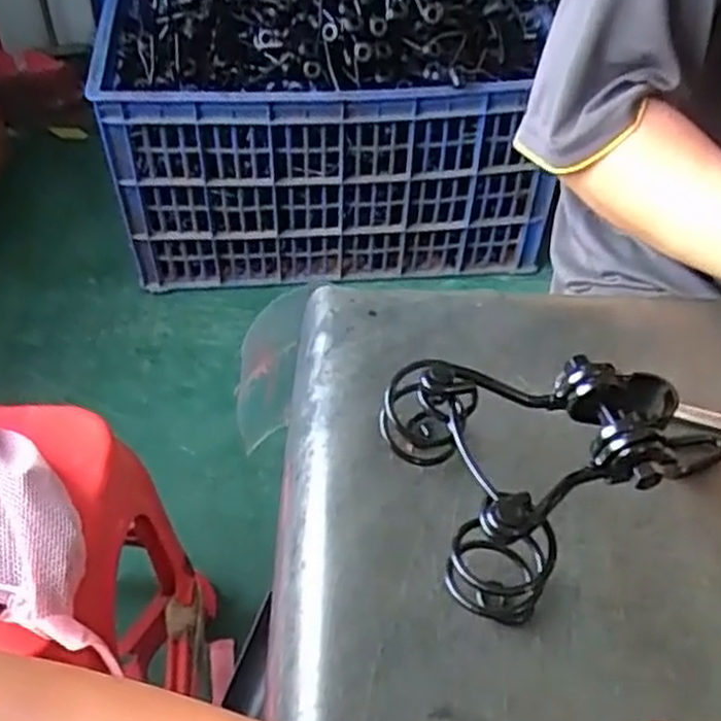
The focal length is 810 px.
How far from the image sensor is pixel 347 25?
1.316m

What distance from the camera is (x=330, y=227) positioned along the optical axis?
4.922ft

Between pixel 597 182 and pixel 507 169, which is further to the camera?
pixel 507 169

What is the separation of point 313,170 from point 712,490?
106.8 cm

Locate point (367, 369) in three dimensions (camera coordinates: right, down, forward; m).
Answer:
(0.004, 0.005, 0.467)

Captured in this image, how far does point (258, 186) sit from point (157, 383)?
38.6 centimetres

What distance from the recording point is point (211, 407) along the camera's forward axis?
1.402 metres

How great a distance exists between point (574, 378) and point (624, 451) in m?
0.045

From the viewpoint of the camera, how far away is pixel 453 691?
34.7 cm

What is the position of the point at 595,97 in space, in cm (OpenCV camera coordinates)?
(15.3, -17.1, 53.2)

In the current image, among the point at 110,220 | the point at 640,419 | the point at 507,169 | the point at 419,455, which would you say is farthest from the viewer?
the point at 110,220

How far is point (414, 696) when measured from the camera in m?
0.342

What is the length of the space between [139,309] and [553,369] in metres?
1.168

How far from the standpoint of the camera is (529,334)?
497 mm

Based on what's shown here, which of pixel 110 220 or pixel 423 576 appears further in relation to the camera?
pixel 110 220

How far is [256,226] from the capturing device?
1.454m

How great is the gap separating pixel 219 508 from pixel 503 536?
3.170 feet

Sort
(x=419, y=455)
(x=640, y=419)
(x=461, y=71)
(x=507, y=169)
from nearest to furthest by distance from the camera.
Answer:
1. (x=640, y=419)
2. (x=419, y=455)
3. (x=461, y=71)
4. (x=507, y=169)

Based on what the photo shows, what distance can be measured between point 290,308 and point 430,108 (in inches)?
33.32

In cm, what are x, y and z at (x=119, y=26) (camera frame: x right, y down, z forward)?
(-43.9, -60.9, 148.2)

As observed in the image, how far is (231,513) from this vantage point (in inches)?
48.71

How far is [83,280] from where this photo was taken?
1615mm

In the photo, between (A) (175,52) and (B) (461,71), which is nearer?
(B) (461,71)
